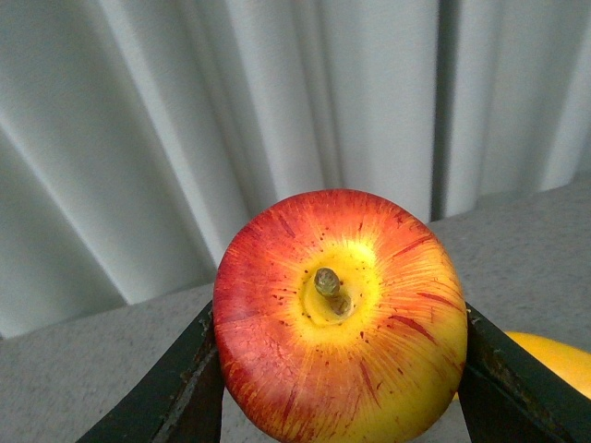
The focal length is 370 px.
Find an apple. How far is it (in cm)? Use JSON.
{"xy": [342, 322], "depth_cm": 7.8}
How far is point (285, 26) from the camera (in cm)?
27.4
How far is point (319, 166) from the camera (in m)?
0.36
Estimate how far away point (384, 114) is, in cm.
33.1
